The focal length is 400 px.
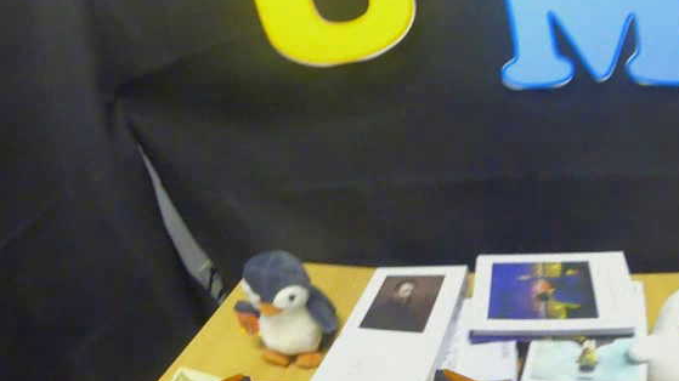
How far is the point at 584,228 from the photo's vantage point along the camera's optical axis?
0.635m

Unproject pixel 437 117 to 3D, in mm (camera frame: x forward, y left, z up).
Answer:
(671, -170, 149)

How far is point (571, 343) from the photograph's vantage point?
16.85 inches

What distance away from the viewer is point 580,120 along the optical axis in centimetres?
55.7

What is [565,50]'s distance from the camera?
51.2 cm

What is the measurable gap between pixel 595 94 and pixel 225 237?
3.269ft

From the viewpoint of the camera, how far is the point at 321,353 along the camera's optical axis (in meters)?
0.629

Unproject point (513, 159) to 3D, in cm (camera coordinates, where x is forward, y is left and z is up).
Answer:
(64.5, -30.0, 6.7)

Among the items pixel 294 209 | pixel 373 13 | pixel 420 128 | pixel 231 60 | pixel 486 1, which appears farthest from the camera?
pixel 294 209

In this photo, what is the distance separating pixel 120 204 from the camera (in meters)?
1.035

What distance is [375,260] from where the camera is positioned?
2.936 ft

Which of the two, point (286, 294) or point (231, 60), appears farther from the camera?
point (231, 60)

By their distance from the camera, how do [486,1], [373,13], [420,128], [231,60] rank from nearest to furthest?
[486,1]
[373,13]
[420,128]
[231,60]

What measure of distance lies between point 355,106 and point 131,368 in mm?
1067

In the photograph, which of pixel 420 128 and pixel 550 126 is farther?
pixel 420 128

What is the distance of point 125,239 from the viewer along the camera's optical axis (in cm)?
104.5

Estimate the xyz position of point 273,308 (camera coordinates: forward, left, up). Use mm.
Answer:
(548, 96, -195)

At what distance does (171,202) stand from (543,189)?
1.034 meters

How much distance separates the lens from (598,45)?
1.579 feet

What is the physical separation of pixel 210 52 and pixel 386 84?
0.408 metres

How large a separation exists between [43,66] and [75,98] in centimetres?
15.2

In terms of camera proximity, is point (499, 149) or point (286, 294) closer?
point (286, 294)

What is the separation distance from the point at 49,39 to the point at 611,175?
1323 millimetres
